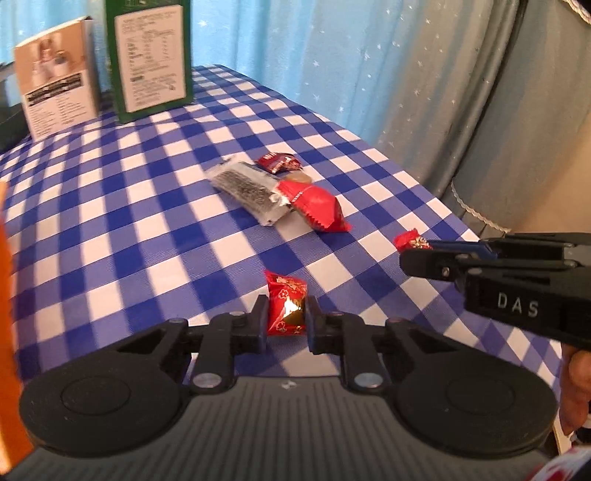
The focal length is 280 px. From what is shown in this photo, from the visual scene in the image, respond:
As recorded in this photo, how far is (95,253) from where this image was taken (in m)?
0.194

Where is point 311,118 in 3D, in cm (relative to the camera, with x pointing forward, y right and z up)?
(38.3, 3.4, 17.1)

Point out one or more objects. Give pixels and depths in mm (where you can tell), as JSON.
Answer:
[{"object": "small tan sweet", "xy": [299, 178]}, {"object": "red packet", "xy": [315, 205], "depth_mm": 200}, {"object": "clear-wrapped dark bar", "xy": [249, 189]}, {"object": "candy", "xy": [411, 241], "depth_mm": 174}, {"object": "dark red sweet", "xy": [277, 163], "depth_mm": 277}]

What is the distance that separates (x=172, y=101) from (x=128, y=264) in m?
0.287

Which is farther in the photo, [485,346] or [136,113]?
[136,113]

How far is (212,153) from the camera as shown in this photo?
29.8 cm

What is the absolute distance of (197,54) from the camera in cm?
55.0

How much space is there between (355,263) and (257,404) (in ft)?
0.590

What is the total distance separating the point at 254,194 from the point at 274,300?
0.366 ft

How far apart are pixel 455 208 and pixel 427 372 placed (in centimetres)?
120.2

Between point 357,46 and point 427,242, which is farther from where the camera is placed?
point 357,46

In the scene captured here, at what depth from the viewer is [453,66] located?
735 mm

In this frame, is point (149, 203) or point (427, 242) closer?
point (427, 242)

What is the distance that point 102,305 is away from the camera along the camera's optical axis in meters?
0.167

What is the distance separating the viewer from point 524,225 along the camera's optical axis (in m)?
0.924

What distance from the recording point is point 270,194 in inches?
9.19

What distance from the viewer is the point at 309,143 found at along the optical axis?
0.340 meters

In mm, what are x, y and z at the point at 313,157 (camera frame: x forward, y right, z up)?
(319, 29, 91)
